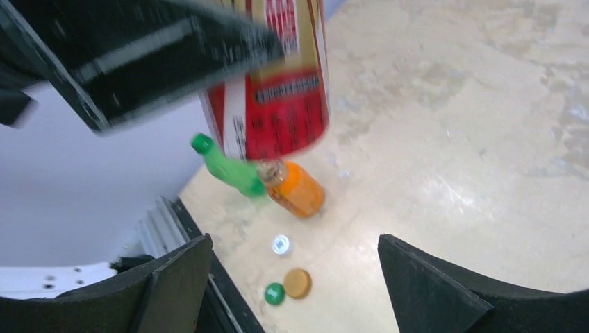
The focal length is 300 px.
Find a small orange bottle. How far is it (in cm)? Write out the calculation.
Position in the image: (295, 190)
Edges: (276, 201), (304, 170)
Span in pixels = √((304 − 276)² + (201 − 170)²) = 42 px
Actual span ≈ 5.9 cm
Depth = focal length × actual span / span in pixels = 300 × 5.9 / 42 = 42.1 cm
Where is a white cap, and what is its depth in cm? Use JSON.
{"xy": [280, 244], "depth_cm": 46.6}
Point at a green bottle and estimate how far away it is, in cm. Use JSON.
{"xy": [234, 171], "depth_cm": 48.5}
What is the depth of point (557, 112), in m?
0.361
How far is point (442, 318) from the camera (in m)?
0.084
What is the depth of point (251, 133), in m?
0.148
